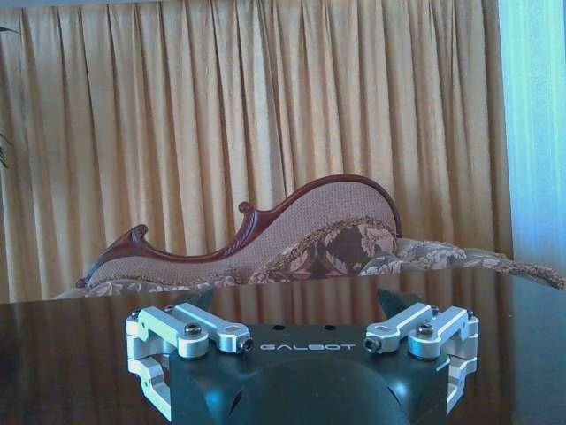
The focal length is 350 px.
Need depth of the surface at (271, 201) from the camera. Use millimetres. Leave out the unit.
2273
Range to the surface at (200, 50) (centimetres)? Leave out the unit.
230.1
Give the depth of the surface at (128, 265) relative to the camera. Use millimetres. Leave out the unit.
1722
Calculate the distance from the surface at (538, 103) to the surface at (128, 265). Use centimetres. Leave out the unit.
221.4
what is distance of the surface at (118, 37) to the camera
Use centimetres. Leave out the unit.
227.9
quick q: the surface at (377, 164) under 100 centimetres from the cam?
no
